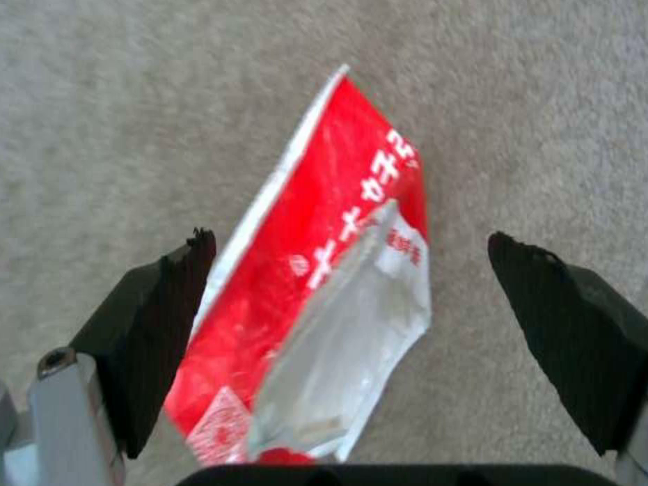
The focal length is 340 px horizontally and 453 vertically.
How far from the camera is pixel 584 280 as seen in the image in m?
0.09

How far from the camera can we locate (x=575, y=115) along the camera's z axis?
182mm

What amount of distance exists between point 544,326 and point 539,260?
14mm

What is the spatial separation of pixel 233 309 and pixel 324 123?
0.08 meters

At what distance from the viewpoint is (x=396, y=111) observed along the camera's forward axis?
184 mm

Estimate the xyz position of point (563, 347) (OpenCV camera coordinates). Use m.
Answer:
(0.063, 0.021, 0.088)

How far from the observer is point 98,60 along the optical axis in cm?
19.0

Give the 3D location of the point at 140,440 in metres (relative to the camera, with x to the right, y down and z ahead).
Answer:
(-0.042, 0.034, 0.077)

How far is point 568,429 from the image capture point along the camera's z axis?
0.555 feet

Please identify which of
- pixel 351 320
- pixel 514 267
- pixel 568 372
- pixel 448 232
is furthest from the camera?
pixel 448 232

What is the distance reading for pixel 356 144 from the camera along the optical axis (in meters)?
0.17

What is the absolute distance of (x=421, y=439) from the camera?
170mm

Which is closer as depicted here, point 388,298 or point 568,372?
point 568,372

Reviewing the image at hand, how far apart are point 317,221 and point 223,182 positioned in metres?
0.06

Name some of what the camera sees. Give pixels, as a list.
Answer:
- red-white wrapper (306, 285)

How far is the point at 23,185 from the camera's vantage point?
18.5cm

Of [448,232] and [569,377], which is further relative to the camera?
[448,232]

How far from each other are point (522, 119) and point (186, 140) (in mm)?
183
